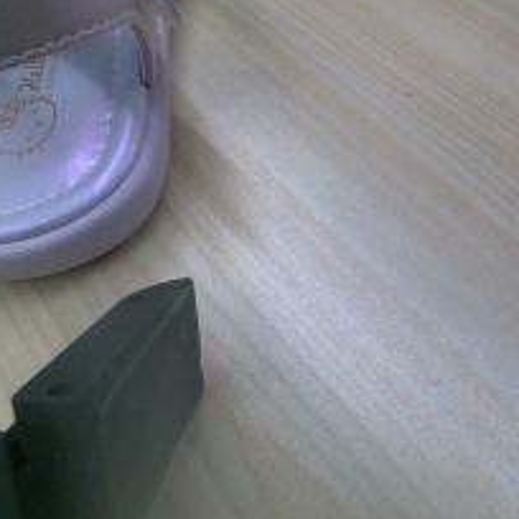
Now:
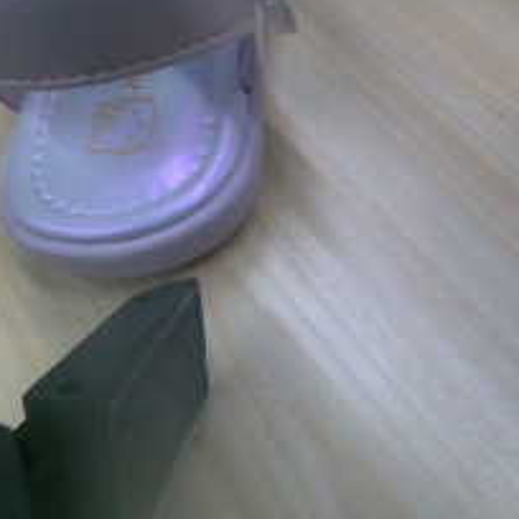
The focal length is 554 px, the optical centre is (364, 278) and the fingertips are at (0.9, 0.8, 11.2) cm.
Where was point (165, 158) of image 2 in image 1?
[64, 156]
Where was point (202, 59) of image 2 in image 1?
[101, 57]
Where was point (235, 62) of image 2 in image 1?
[134, 58]
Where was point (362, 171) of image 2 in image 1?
[272, 158]
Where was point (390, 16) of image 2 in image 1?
[299, 6]
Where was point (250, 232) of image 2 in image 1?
[160, 224]
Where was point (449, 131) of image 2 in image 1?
[357, 113]
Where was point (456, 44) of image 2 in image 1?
[364, 29]
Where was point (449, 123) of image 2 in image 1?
[357, 106]
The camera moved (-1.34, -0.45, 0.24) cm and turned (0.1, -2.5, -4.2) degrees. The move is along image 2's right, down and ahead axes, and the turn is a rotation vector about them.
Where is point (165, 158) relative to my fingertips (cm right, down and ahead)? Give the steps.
Same point in image 1: (64, 156)
Lens distortion: small
With the camera's turn undone = (64, 156) rotated by (-0.1, 2.5, 4.2) degrees = (104, 139)
Parallax in x = 104 − 165 = -61 px
Pixels from centre = 104 − 364 = -260 px
Depth = (focal length × move right − pixels from centre × move ahead) ÷ parallax = (554 × (-1.34) − (-260) × 0.24) ÷ (-61) = (-742.36 − (-62.4)) ÷ (-61) = -679.96 ÷ (-61) = 11.1 cm
Right of the camera = (x − centre x) × depth ÷ focal length = (165 − 364) × 11.1 ÷ 554 = -4.0 cm
Down from the camera = (y − centre y) × depth ÷ focal length = (158 − 278) × 11.1 ÷ 554 = -2.4 cm
Offset = (right, down, depth) − fingertips = (-4.0, -2.4, 11.1) − (0.9, 0.8, 11.2) = (-4.9, -3.2, -0.1) cm
Between the fingers? no
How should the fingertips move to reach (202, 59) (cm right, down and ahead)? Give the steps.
Same point in image 1: (101, 57)
Lens distortion: small
With the camera's turn undone = (101, 57) rotated by (-0.1, 2.5, 4.2) degrees = (147, 45)
Parallax in x = 147 − 202 = -55 px
Pixels from centre = 147 − 364 = -217 px
Depth = (focal length × move right − pixels from centre × move ahead) ÷ parallax = (554 × (-1.34) − (-217) × 0.24) ÷ (-55) = (-742.36 − (-52.08)) ÷ (-55) = -690.28 ÷ (-55) = 12.6 cm
Right of the camera = (x − centre x) × depth ÷ focal length = (202 − 364) × 12.6 ÷ 554 = -3.7 cm
Down from the camera = (y − centre y) × depth ÷ focal length = (59 − 278) × 12.6 ÷ 554 = -5.0 cm
Offset = (right, down, depth) − fingertips = (-3.7, -5.0, 12.6) − (0.9, 0.8, 11.2) = (-4.6, -5.8, 1.4) cm
Between the fingers? no
